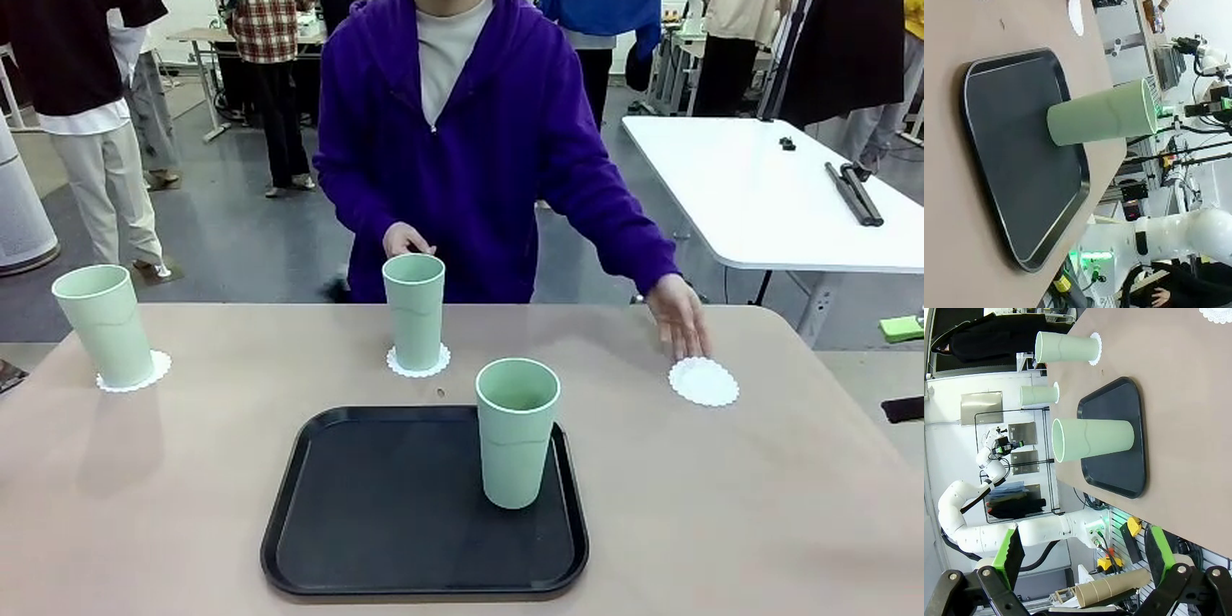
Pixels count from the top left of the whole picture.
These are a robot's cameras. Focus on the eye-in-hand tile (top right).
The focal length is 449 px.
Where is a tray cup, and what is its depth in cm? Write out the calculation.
Location: (1103, 113)
Edges: (1098, 92), (1108, 138)
Apparent size = √((1108 − 1098)² + (138 − 92)²) = 47 px
Actual size ≈ 7.2 cm
Depth = focal length × actual size / apparent size = 449 × 7.2 / 47 = 68.8 cm
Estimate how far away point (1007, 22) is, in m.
0.597
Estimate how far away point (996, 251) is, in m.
0.480
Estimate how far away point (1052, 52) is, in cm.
71.7
